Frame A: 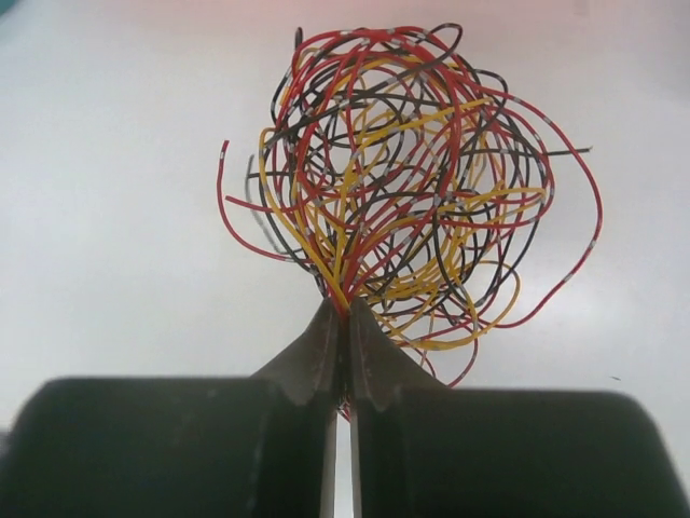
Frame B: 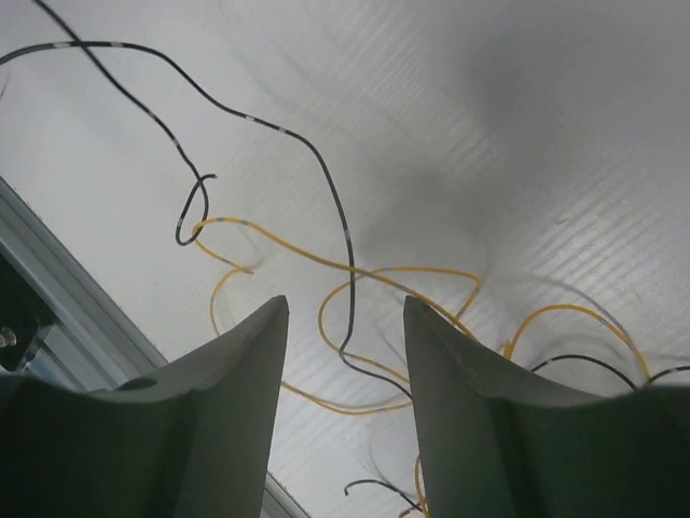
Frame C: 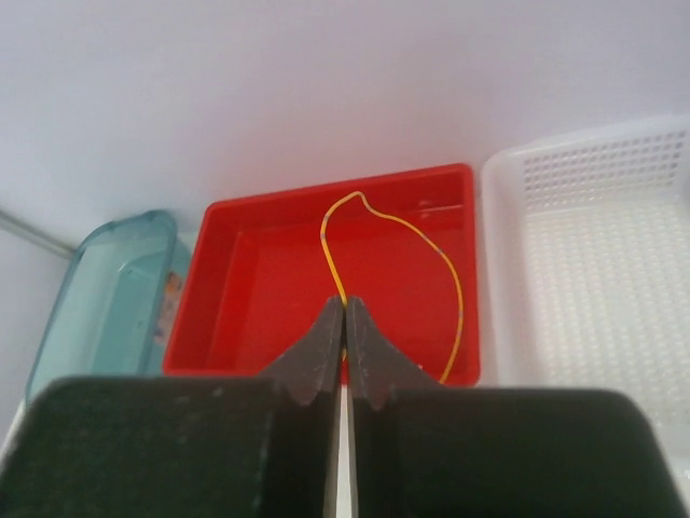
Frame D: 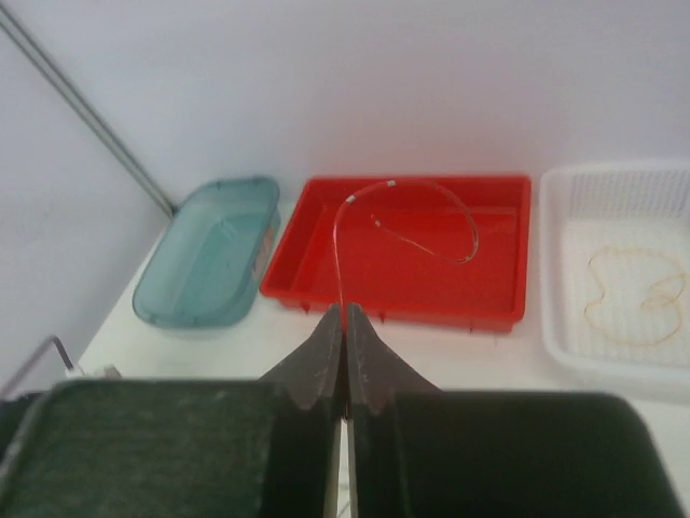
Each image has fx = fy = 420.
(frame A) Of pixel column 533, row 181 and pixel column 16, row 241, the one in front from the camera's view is pixel column 533, row 181.
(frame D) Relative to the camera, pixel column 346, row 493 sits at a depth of 71 mm.
